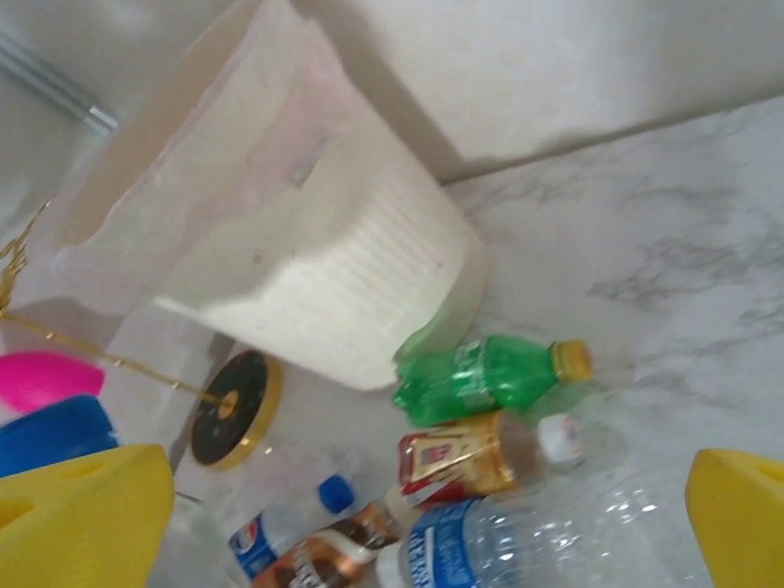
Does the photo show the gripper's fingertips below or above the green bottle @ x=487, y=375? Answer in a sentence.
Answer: In the photo, the gripper's fingertips are below the green bottle @ x=487, y=375.
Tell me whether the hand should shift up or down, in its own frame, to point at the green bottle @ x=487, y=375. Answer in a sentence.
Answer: In the end effector's frame, the vertical direction toward the green bottle @ x=487, y=375 is down.
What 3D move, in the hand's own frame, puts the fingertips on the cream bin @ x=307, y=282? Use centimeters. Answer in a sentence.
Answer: The fingertips will meet the cream bin @ x=307, y=282 after a gripper-frame move of 9.0 cm left, 9.3 cm down and 27.2 cm forward.
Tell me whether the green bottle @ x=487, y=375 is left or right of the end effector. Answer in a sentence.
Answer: With the gripper as reference, the green bottle @ x=487, y=375 sits to the right.
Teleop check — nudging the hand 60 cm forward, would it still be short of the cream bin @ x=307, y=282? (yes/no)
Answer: no
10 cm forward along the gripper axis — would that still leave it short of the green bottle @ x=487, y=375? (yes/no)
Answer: yes
